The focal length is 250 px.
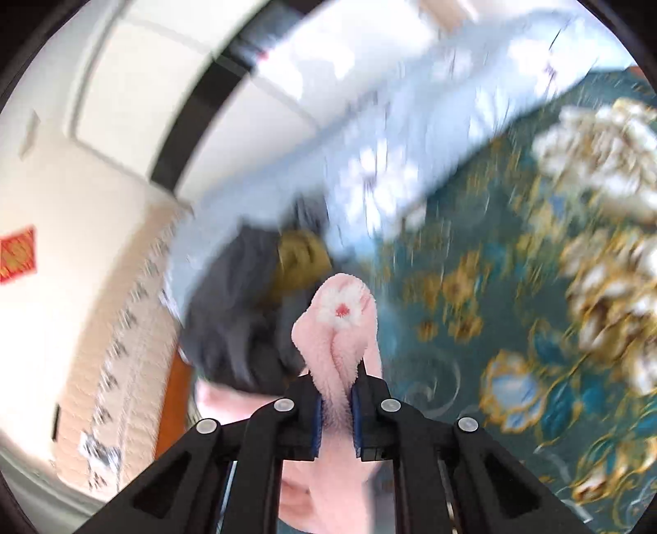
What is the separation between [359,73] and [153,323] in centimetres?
173.9

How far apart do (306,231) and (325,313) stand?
44.5 centimetres

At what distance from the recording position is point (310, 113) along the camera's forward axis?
1255 mm

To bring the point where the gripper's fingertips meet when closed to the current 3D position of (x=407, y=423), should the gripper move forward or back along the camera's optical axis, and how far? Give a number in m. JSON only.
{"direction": "back", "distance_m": 0.060}

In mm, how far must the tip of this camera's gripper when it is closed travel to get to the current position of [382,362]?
235

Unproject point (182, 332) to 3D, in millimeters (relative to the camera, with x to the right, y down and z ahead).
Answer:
(-293, 87, 432)

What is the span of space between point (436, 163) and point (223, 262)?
1.482ft

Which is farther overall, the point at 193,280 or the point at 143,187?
the point at 143,187

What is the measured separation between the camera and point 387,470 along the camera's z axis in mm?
254

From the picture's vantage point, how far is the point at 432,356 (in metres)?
0.288

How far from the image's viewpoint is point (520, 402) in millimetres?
178

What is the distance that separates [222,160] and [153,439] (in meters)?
1.685

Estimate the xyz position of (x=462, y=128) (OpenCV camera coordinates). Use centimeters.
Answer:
(21.6, -26.6, 31.6)

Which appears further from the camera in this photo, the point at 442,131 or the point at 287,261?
the point at 287,261

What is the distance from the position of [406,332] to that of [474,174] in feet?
0.927

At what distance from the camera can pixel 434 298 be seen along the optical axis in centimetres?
32.2

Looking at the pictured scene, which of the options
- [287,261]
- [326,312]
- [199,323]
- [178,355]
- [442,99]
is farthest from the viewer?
[178,355]

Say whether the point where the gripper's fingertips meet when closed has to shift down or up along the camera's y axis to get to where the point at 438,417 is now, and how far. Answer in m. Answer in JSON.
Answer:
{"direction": "down", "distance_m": 0.110}

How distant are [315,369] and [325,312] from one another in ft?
0.090

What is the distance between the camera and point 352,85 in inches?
43.59

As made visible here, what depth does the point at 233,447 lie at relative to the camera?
6.5 cm

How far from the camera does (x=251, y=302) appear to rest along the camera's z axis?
450mm

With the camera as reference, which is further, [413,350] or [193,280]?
[193,280]

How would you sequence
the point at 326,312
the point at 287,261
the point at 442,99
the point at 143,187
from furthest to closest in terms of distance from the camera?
the point at 143,187, the point at 287,261, the point at 442,99, the point at 326,312

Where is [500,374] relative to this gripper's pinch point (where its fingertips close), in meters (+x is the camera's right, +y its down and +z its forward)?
(0.175, 0.053, 0.081)

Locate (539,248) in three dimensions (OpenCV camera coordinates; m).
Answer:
(0.246, -0.048, 0.222)

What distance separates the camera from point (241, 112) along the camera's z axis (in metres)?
1.202
